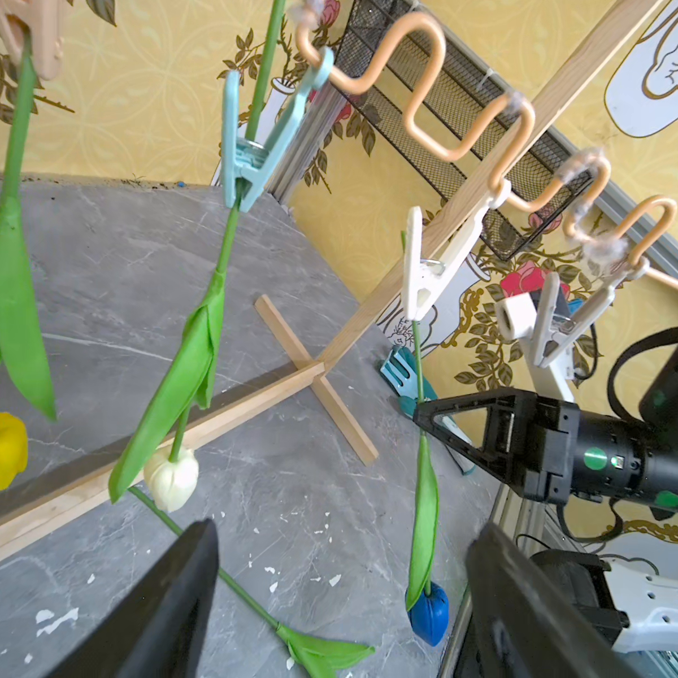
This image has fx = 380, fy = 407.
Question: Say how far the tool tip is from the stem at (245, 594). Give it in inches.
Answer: 11.8 inches

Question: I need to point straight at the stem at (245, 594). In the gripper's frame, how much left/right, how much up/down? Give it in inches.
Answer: left: 3.1 inches, down: 10.1 inches

